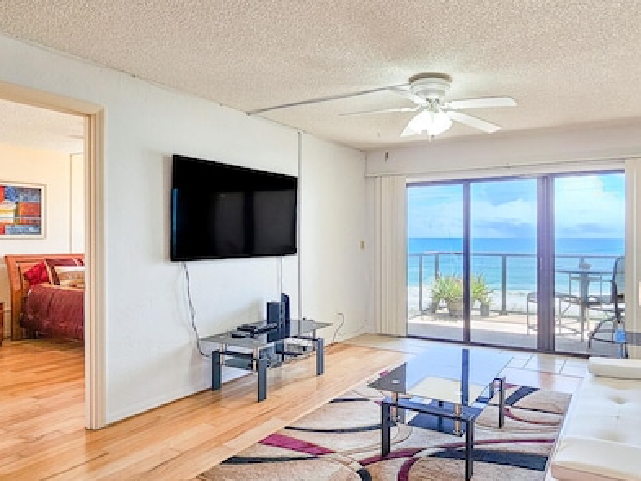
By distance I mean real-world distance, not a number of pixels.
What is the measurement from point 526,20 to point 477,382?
2137mm

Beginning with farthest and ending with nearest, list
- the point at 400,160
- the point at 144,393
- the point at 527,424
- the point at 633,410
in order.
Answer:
the point at 400,160 > the point at 144,393 > the point at 527,424 > the point at 633,410

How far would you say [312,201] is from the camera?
516 centimetres

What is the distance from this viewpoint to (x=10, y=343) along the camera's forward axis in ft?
19.8

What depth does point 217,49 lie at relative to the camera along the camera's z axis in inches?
115

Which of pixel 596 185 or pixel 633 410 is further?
pixel 596 185

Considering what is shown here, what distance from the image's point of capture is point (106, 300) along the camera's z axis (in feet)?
11.0

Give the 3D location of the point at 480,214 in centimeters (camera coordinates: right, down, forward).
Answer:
(193, -31, 518)

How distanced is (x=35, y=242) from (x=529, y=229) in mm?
6236

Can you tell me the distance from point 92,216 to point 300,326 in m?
1.96

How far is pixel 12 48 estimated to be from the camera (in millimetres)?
2938

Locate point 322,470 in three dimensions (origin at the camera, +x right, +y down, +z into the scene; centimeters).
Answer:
(3, 128, 250)

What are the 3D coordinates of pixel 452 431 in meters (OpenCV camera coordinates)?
(0.88, 1.26, 2.84)

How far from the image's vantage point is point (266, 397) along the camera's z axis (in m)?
3.70

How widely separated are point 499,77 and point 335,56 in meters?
1.17

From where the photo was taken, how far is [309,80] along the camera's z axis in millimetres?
3375

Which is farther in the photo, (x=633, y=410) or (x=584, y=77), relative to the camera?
(x=584, y=77)

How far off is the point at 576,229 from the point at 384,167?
2.45m

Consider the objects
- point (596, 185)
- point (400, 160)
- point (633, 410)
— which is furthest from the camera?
point (400, 160)

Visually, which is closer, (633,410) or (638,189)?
(633,410)

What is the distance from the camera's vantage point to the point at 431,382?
9.57ft

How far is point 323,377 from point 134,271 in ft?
5.96

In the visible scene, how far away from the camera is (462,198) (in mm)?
5308
